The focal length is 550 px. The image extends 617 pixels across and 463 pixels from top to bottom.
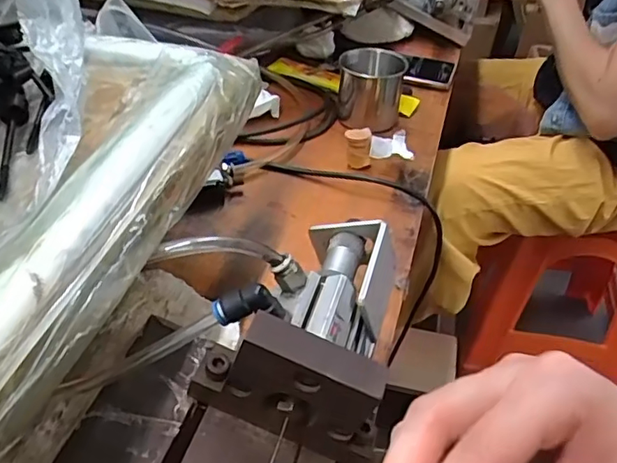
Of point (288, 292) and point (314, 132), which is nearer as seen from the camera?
point (288, 292)

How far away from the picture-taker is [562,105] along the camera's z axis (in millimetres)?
785

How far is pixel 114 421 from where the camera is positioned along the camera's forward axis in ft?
0.908

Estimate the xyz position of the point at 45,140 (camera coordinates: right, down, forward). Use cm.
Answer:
(-13.2, -4.6, 28.2)

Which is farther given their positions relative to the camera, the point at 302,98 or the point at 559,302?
the point at 559,302

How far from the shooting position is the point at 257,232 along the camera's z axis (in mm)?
484

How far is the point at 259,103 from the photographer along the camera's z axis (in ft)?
2.089

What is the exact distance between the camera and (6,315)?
20.6 cm

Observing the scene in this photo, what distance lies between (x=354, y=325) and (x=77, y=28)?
0.762 feet

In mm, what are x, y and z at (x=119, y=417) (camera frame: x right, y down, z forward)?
(-96, 95, 279)

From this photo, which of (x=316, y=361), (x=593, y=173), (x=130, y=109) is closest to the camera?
(x=316, y=361)

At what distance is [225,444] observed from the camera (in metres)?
0.284

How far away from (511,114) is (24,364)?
107.6 cm

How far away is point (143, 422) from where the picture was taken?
280mm

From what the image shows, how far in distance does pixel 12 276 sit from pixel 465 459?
182 mm

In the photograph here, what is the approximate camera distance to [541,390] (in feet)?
0.591

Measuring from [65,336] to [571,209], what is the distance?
0.724 meters

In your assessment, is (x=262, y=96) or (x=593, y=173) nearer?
(x=262, y=96)

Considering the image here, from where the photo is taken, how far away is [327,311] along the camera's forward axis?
0.286 meters

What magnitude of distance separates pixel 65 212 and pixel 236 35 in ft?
1.743

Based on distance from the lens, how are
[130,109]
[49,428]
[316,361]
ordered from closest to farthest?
[316,361]
[49,428]
[130,109]

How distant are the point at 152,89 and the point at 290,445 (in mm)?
230

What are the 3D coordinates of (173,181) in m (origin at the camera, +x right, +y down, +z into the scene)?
(-0.072, -0.027, 0.297)
